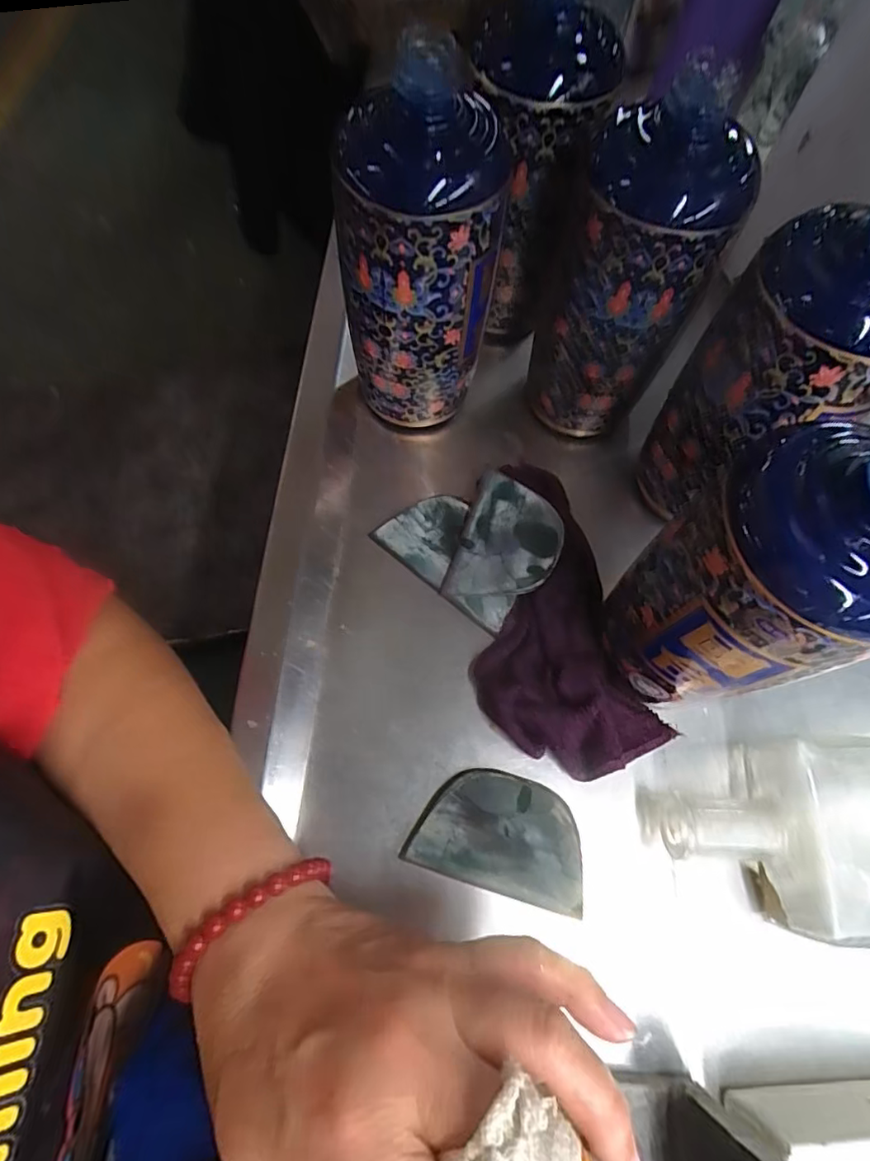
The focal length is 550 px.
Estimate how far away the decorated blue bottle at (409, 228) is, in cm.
31.6
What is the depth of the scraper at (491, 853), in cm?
28.3
